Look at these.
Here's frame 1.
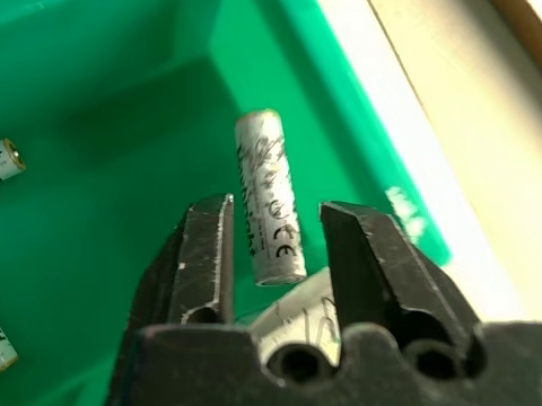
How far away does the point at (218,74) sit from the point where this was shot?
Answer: 20.3 centimetres.
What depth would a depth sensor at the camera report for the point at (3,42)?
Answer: About 12.1 centimetres from the camera.
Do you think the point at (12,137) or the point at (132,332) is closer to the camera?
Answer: It looks like the point at (132,332) is nearer.
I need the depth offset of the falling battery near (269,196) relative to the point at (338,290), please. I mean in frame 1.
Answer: 3.6 centimetres more distance.
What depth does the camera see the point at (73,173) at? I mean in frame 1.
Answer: Roughly 18.5 centimetres from the viewpoint.
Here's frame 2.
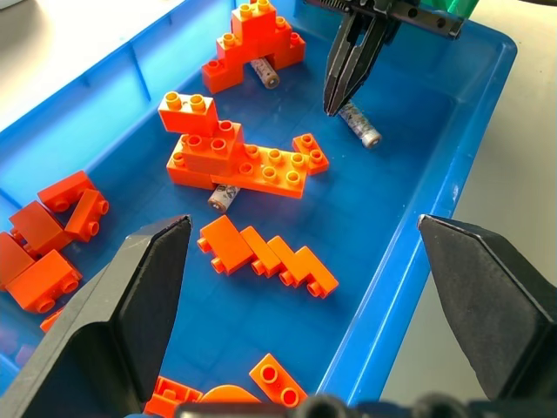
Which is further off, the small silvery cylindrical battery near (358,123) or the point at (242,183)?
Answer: the small silvery cylindrical battery near (358,123)
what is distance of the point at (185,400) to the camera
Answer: About 15.9 centimetres from the camera.
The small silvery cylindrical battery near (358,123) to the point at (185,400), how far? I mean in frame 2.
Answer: About 19.9 centimetres.
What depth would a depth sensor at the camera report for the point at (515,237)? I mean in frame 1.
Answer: About 20.4 centimetres.
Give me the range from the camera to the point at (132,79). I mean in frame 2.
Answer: About 22.3 centimetres from the camera.
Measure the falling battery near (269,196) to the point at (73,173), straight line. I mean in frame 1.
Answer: 9.4 centimetres
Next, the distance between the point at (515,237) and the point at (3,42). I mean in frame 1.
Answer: Close to 21.2 centimetres.
